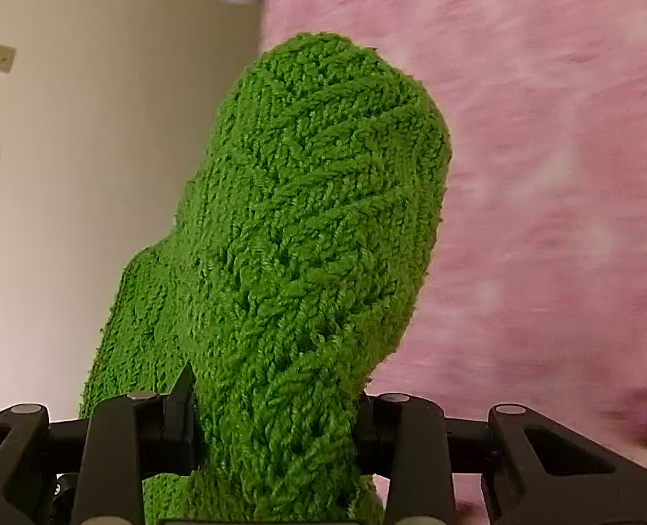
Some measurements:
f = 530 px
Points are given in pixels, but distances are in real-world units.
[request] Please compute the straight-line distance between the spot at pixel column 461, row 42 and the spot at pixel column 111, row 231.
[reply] 118.8 centimeters
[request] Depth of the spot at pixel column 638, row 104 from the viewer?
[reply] 32.1 centimeters
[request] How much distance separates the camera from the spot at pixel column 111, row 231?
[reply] 140.4 centimeters
